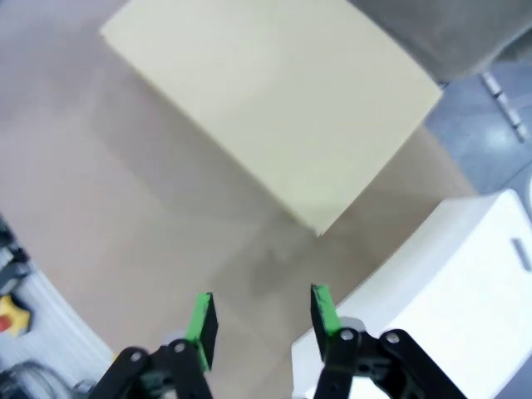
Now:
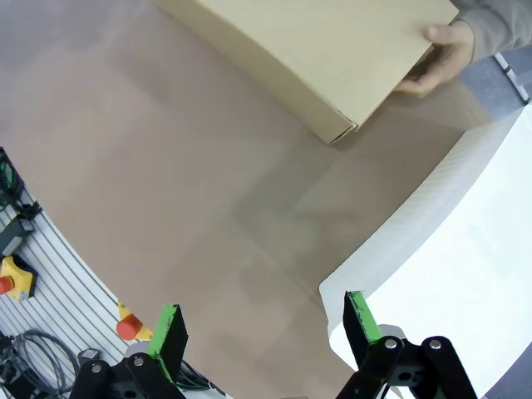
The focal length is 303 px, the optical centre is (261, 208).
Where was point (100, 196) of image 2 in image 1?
[91, 250]
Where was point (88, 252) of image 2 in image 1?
[81, 299]
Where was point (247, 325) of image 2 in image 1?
[226, 375]
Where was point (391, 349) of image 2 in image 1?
on the gripper
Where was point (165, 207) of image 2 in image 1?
[152, 268]
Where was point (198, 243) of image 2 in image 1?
[182, 303]
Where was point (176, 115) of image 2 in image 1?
[161, 183]
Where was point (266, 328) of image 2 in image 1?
[243, 379]
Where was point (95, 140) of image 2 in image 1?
[84, 196]
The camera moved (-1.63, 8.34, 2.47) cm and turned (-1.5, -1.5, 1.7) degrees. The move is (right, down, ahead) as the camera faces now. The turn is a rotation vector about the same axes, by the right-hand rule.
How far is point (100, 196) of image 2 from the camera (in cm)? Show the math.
Same point in image 1: (91, 250)
Lens distortion: too large to triangulate
Depth by eye ≈ 42.5 cm
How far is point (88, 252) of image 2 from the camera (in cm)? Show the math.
Same point in image 1: (81, 299)
Lens distortion: too large to triangulate
Depth by eye ≈ 43.7 cm
